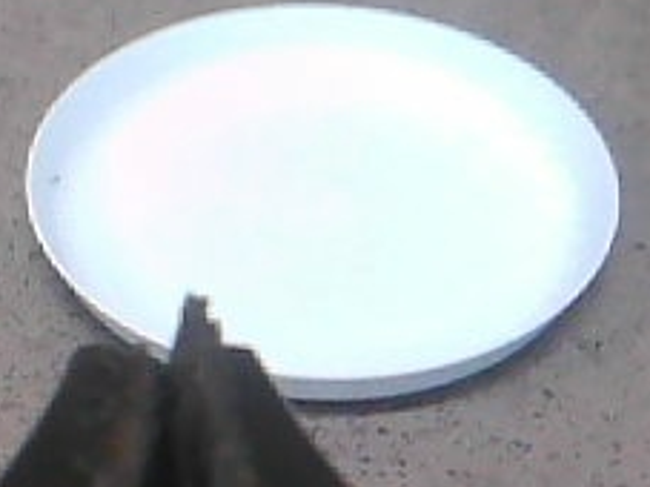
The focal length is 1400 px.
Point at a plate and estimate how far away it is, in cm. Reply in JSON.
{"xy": [382, 199], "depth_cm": 46.0}
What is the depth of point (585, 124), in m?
0.46
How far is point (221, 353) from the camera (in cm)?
11.8
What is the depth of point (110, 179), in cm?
47.1
